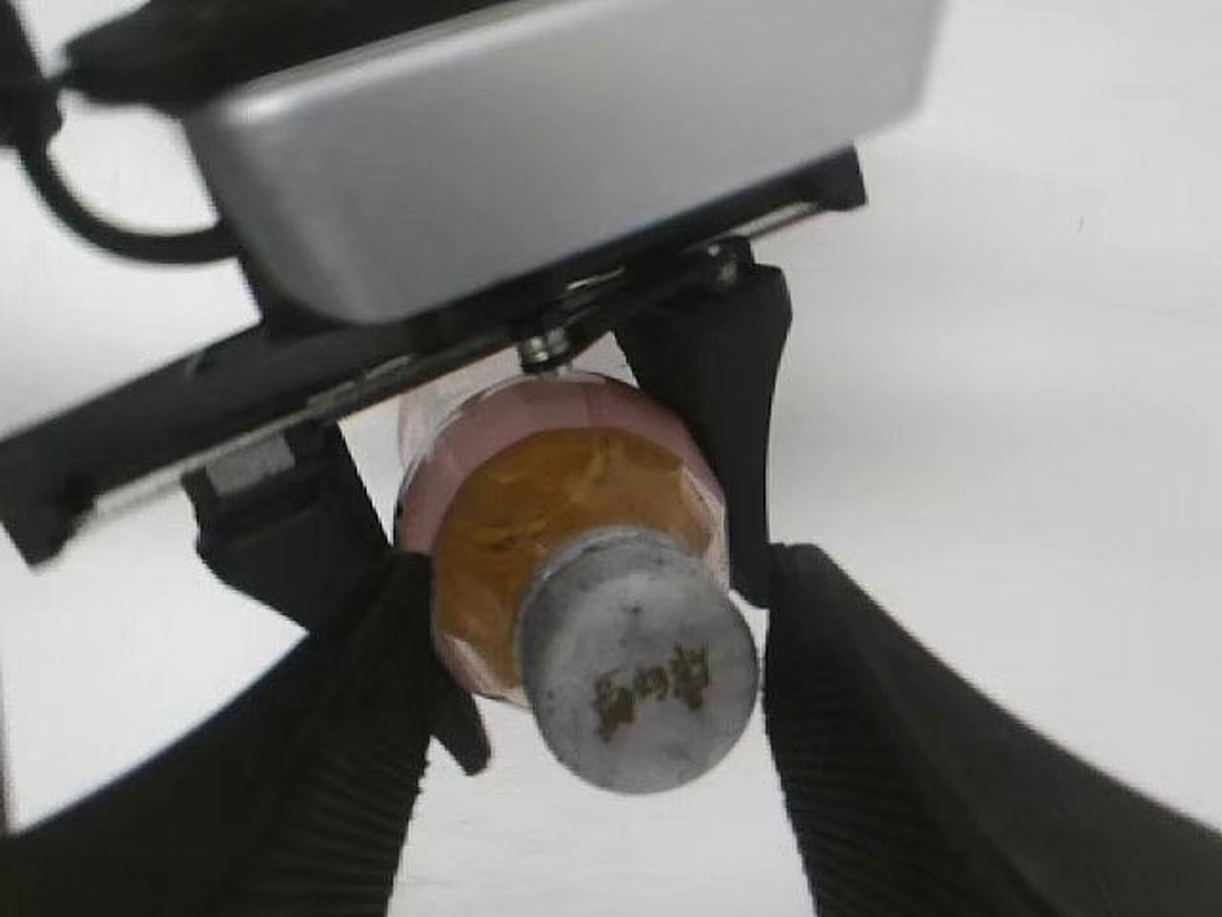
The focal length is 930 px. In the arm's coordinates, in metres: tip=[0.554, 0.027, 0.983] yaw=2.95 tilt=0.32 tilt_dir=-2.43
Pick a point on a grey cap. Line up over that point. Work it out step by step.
Grey cap: pixel (638, 665)
Spot straight below the gripper: (606, 620)
Error right in the picture ≈ 0.003 m
Error up in the picture ≈ -0.003 m
Picture right, in the arm's axes = (cos(yaw), sin(yaw)) = (cos(2.95), sin(2.95)) = (-0.982, 0.190)
Picture up, in the arm's axes = (-sin(yaw), cos(yaw)) = (-0.190, -0.982)
Move = error right × picture right + error up × picture up = 0.003 × (-0.982, 0.190) + (-0.003) × (-0.190, -0.982) = (-0.002, 0.004) m
Target = tip + move = (0.554, 0.027) + (-0.002, 0.004) = (0.552, 0.031) m
Length of the move = √((-0.002)² + 0.004²) = 0.004 m
Lined up before the move (within 0.02 m)? 0.004 < 0.02, so yes
